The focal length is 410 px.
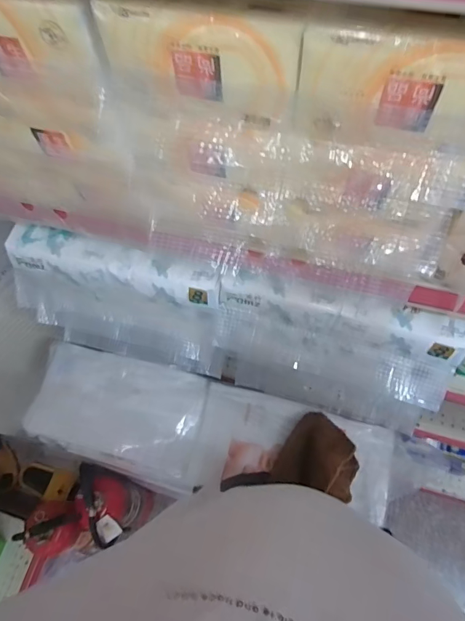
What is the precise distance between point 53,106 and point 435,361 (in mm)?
509

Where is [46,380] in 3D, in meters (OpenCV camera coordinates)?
(-0.402, 0.151, 0.895)

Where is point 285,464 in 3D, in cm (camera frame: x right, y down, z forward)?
(10.1, 29.0, 78.5)

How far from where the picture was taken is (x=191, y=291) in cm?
55.2

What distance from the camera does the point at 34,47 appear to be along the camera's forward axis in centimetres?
31.8

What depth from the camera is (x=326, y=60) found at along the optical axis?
0.28 metres

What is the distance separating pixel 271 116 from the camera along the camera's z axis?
12.74 inches

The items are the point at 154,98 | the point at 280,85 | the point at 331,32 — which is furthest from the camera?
the point at 154,98

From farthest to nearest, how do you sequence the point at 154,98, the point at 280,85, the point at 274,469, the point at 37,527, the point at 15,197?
the point at 37,527, the point at 274,469, the point at 15,197, the point at 154,98, the point at 280,85

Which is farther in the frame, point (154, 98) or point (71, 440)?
point (71, 440)

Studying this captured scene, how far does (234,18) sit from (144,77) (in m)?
0.09

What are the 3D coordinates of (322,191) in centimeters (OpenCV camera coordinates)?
(8.2, -10.8, 37.5)

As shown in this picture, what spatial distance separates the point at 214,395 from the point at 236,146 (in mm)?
610

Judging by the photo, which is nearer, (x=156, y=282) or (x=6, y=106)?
(x=6, y=106)

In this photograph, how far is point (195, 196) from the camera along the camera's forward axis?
44.7cm

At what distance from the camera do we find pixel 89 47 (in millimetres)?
311

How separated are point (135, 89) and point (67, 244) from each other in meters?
0.29

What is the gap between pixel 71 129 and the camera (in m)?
0.39

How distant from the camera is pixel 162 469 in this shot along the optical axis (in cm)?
84.0

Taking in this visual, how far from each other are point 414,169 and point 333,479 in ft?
1.94

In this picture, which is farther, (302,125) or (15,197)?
(15,197)

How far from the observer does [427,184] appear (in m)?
0.34
